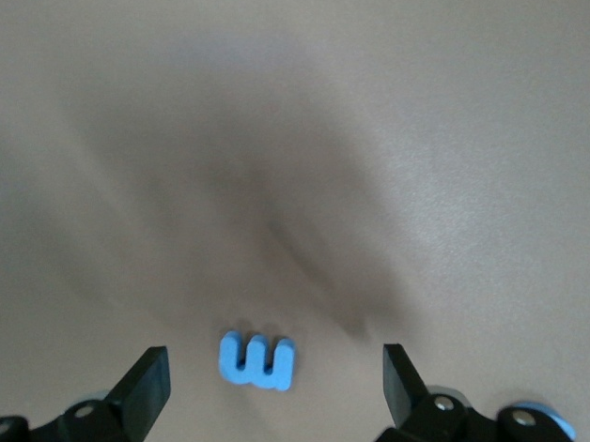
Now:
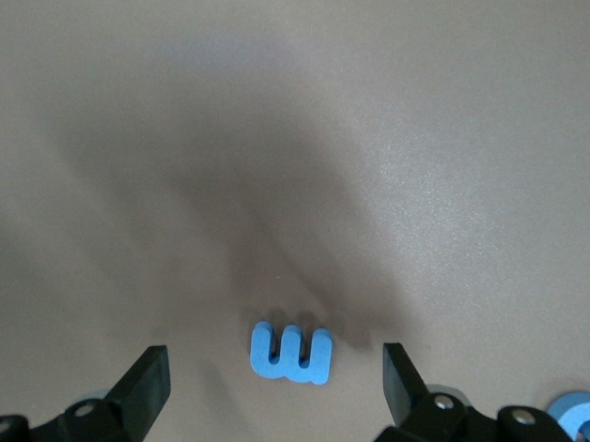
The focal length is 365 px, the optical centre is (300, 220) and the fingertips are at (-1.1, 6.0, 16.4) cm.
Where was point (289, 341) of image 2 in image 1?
[254, 351]
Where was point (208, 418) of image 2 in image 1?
[181, 419]
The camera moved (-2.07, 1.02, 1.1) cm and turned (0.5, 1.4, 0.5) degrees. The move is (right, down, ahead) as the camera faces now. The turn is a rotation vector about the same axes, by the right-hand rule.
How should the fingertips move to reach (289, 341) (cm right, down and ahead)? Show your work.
Match in image 1: (254, 351)
Lens distortion: small
With the camera's turn undone = (254, 351) rotated by (-0.5, -1.4, -0.5) degrees = (246, 355)
Shift in x = 246 - 289 = -43 px
Pixels from centre = 246 - 300 = -54 px
Depth = (focal length × move right - pixels from centre × move ahead) / shift = (365 × (-2.07) - (-54) × 1.1) / (-43) = (-755.55 - (-59.4)) / (-43) = -696.15 / (-43) = 16.2 cm
Right of the camera = (x - centre x) × depth / focal length = (289 - 300) × 16.2 / 365 = -0.5 cm
Down from the camera = (y - centre y) × depth / focal length = (341 - 220) × 16.2 / 365 = 5.4 cm
Offset = (right, down, depth) - fingertips = (-0.5, 5.4, 16.2) - (-1.1, 6.0, 16.4) = (0.6, -0.6, -0.2) cm
Would closing now pinch that exact spot? yes
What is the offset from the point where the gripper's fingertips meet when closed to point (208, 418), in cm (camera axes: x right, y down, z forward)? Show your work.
Match in image 1: (181, 419)
Lens distortion: small
With the camera's turn undone = (181, 419) rotated by (-0.5, -1.4, -0.5) degrees = (172, 426)
Shift in x = 172 - 208 = -36 px
Pixels from centre = 172 - 300 = -128 px
Depth = (focal length × move right - pixels from centre × move ahead) / shift = (365 × (-2.07) - (-128) × 1.1) / (-36) = (-755.55 - (-140.8)) / (-36) = -614.75 / (-36) = 17.1 cm
Right of the camera ≈ -4.4 cm
Down from the camera ≈ 9.4 cm
Offset = (right, down, depth) - fingertips = (-4.4, 9.4, 17.1) - (-1.1, 6.0, 16.4) = (-3.3, 3.4, 0.7) cm
Would closing now pinch that exact spot? no
